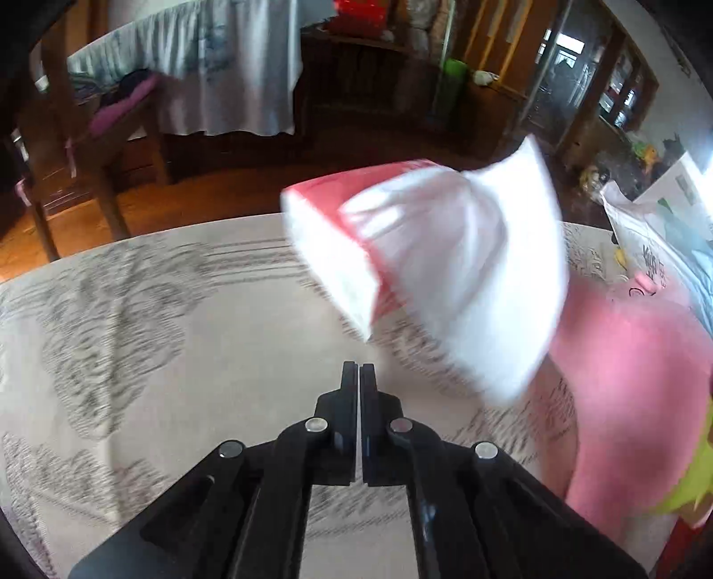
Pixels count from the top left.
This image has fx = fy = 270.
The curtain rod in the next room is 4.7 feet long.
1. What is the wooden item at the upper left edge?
A wooden chair
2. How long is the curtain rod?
The curtain rod is 4.7 feet long.
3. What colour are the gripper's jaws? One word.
Black
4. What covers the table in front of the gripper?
A patterned light tablecloth
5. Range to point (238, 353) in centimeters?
13.0 cm
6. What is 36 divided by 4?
It is nine
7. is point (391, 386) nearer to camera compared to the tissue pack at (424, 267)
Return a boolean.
False
